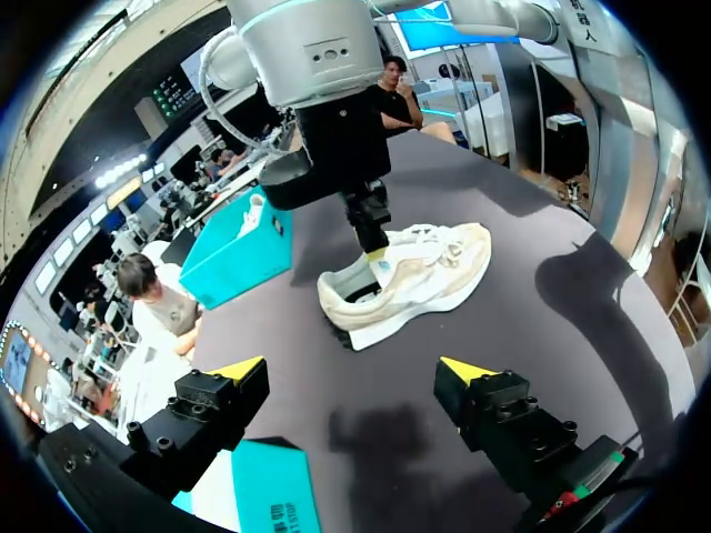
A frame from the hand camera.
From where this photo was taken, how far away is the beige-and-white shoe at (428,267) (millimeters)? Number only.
286

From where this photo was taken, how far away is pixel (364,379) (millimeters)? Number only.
310

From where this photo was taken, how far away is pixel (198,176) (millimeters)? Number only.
4555

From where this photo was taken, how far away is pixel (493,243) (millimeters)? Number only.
372

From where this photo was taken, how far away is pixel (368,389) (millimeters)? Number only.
297

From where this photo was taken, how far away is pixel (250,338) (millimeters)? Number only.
455

